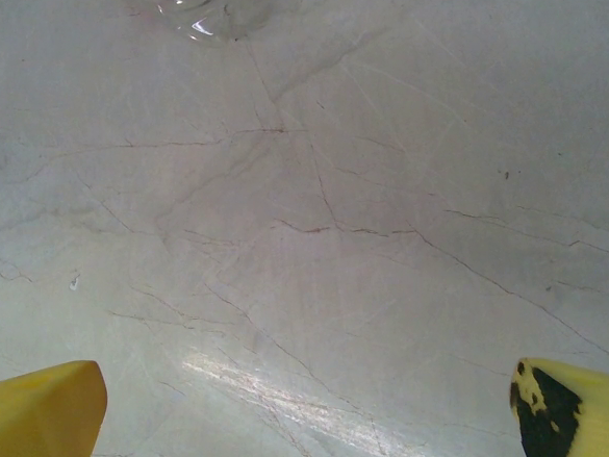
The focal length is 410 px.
1. By how much does the camera's distance to pixel (39, 67) exceed its distance to pixel (375, 344)?
Approx. 8.5 cm.
2. what's the real distance pixel (39, 67) to pixel (210, 362)
Approx. 22.8 cm.
3. How far would I have to move to get from pixel (375, 344) to pixel (229, 1) in a straight line?
Approx. 19.4 cm.
4. Quick one: how much further out is pixel (5, 80) than pixel (470, 452)?
Approx. 11.2 cm.
5. Can you measure pixel (5, 80) to pixel (548, 70)?
Approx. 33.1 cm.
6. nearer the camera? pixel (229, 1) or pixel (548, 70)
Pixel (548, 70).
7. So how far away from us is pixel (210, 362) in this picture?
Approx. 21.3 cm.
